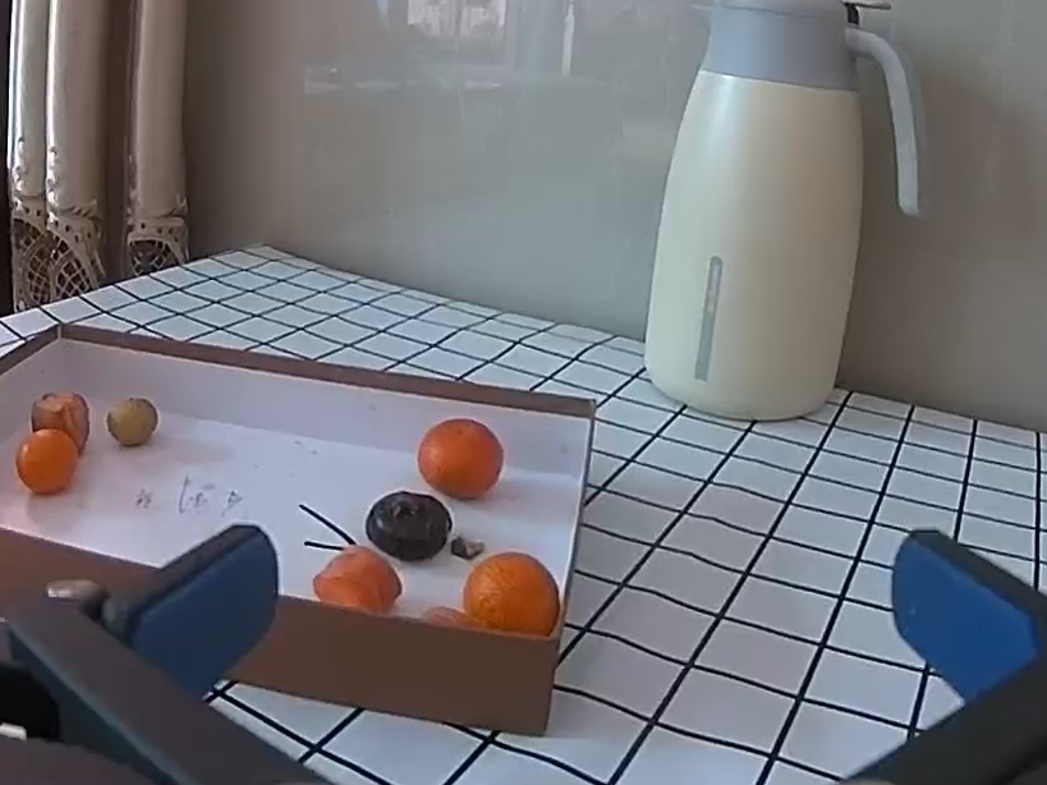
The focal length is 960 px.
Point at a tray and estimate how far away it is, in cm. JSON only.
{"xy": [294, 448], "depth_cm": 50.6}
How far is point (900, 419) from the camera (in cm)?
63.3
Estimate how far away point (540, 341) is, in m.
0.713
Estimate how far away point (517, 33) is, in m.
0.749
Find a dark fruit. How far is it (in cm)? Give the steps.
Location: (408, 523)
Edges: (370, 511), (448, 540)
Apparent span = √((448 - 370)² + (540 - 511)²) = 83 px
Physical span ≈ 3.8 cm
Distance = focal length · physical span / apparent span = 960 · 3.8 / 83 = 44.0 cm
